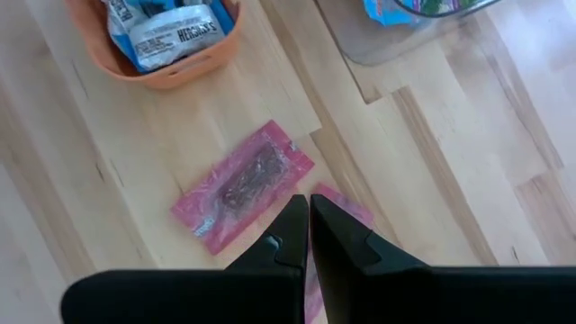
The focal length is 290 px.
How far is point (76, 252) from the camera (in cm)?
23.7
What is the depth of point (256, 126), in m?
0.25
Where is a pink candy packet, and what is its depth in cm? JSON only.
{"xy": [255, 176], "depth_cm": 24.5}
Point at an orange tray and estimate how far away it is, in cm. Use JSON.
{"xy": [88, 13], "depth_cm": 20.4}
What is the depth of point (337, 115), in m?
0.26
